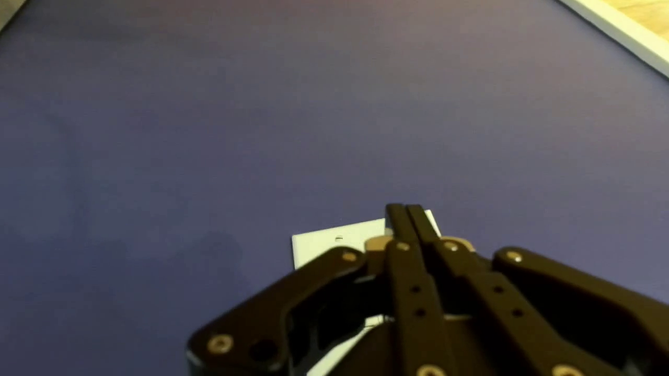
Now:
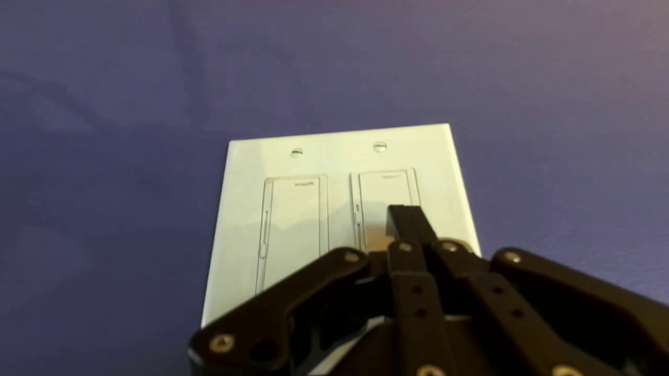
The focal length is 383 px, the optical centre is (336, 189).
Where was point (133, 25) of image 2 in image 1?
[204, 158]
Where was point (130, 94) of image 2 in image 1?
[216, 208]
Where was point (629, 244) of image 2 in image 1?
hidden
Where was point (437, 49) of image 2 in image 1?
[416, 158]
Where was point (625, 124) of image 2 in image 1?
[539, 196]
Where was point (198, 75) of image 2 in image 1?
[260, 190]
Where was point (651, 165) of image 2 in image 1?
[557, 221]
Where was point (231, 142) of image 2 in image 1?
[295, 234]
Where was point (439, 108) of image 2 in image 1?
[425, 197]
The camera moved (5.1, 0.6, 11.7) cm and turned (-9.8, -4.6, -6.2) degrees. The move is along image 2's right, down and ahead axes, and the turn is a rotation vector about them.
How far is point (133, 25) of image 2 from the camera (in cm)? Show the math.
In image 1: (204, 158)
Lens distortion: small
Without the rotation = (204, 158) rotated by (9.8, 4.6, 6.2) degrees = (242, 79)
Shift in x = 242 - 133 = 109 px
Pixels from centre = 242 - 336 = -94 px
Depth = (focal length * move right - pixels from centre * move ahead) / shift = (383 * 5.1 - (-94) * 11.7) / 109 = (1953.3 - (-1099.8)) / 109 = 3053.1 / 109 = 28.0 cm
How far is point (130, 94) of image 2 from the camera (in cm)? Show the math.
In image 1: (216, 208)
Lens distortion: small
Without the rotation = (216, 208) rotated by (9.8, 4.6, 6.2) degrees = (250, 131)
Shift in x = 250 - 130 = 120 px
Pixels from centre = 250 - 336 = -86 px
Depth = (focal length * move right - pixels from centre * move ahead) / shift = (383 * 5.1 - (-86) * 11.7) / 120 = (1953.3 - (-1006.2)) / 120 = 2959.5 / 120 = 24.7 cm
